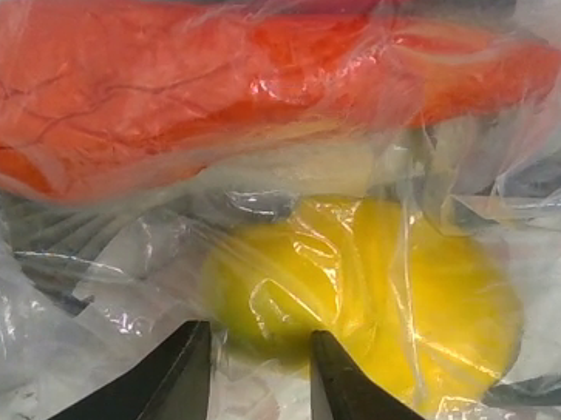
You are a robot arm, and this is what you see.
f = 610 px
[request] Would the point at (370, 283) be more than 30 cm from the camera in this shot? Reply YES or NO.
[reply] NO.
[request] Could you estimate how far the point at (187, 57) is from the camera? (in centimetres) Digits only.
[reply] 12
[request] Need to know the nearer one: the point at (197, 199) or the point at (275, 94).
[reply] point at (275, 94)
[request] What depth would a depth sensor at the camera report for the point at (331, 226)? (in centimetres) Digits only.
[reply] 15
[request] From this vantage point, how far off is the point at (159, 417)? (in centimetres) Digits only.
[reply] 9
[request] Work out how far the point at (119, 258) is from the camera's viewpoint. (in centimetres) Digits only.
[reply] 16
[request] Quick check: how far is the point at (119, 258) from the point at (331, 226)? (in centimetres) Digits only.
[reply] 6
